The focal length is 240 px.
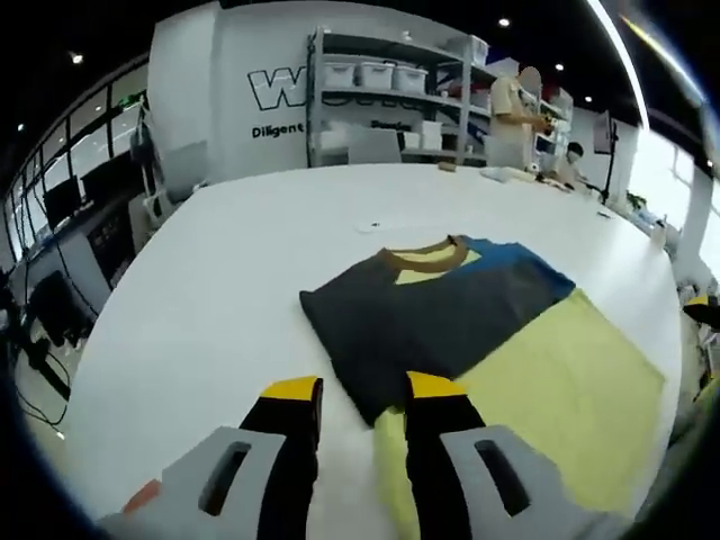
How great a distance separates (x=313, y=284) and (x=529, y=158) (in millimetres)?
1783

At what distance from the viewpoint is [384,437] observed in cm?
13.1

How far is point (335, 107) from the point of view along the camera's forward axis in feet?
6.798

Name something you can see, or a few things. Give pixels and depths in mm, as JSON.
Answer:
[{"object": "standing person", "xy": [509, 124], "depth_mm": 1191}]

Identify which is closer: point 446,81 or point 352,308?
point 352,308

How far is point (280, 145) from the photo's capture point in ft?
6.885

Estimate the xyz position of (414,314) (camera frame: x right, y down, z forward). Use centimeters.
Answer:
(4.8, 4.3, 22.6)

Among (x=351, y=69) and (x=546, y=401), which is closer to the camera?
(x=546, y=401)

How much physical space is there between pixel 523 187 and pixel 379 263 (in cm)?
94.6

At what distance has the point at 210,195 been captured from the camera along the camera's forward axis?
627mm

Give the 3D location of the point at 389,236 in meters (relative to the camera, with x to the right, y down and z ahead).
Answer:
(0.039, -0.052, 0.372)

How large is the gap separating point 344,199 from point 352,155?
4.359 feet

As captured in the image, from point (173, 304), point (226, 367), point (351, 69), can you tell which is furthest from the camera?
point (351, 69)

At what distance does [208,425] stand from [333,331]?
5.46 inches

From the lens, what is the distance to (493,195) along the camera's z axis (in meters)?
0.652

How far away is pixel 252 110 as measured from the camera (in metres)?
1.780

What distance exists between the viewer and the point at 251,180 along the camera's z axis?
73.2 cm

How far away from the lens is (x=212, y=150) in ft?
5.426
